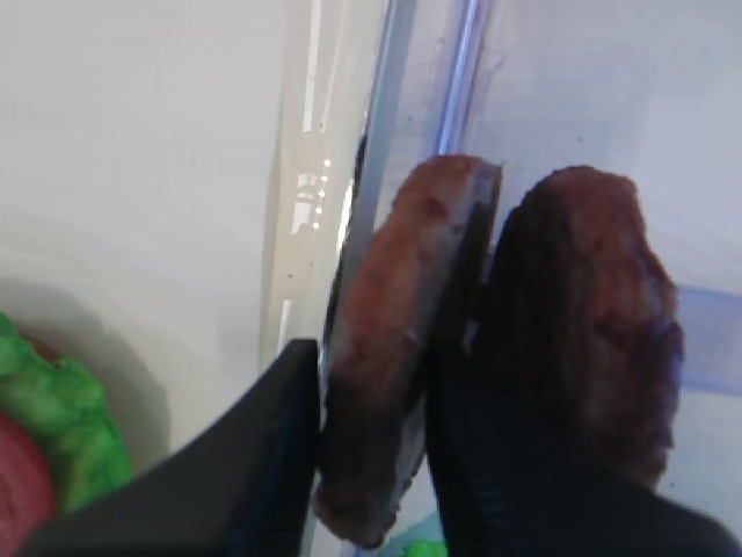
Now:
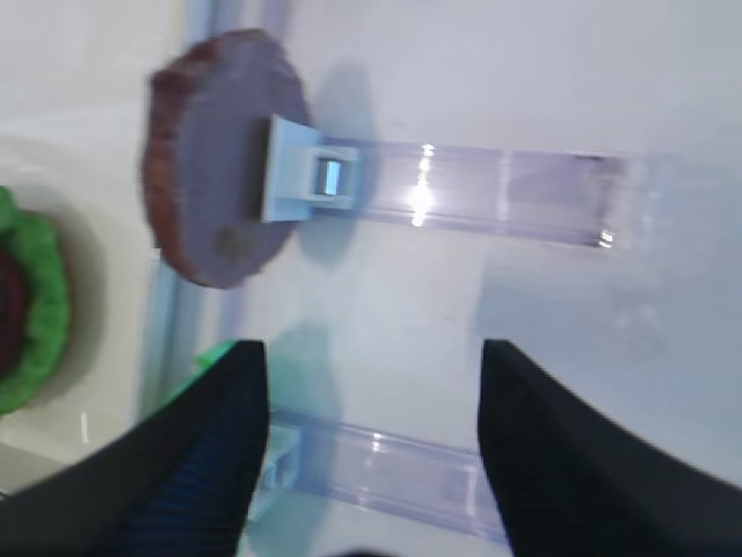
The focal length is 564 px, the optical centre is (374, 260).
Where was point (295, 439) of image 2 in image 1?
out of view
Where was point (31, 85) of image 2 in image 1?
[16, 117]
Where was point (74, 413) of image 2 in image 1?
out of view
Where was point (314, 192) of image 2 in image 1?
hidden
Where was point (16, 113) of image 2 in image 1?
out of view
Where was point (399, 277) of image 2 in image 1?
hidden
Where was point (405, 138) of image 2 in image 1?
hidden
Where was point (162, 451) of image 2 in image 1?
on the gripper
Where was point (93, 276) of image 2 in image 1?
[139, 426]
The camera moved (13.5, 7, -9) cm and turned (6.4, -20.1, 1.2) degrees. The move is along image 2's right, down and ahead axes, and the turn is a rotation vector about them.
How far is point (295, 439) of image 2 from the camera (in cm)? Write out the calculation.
Same point in image 1: out of view, so can't triangulate
Estimated depth ≈ 25.2 cm
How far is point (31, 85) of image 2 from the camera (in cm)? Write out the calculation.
Same point in image 1: (16, 117)
Lens distortion: small
Corrected for the turn = (16, 117) rotated by (-6.4, 20.1, -1.2) degrees = (253, 202)
Disparity in x = 253 − 31 = 222 px
Pixels from centre = 253 − 374 = -121 px
Depth = (focal length × move right − pixels from centre × move ahead) / disparity = (564 × 13.5 − (-121) × (-9)) / 222 = (7614 − 1089) / 222 = 6525 / 222 = 29.4 cm
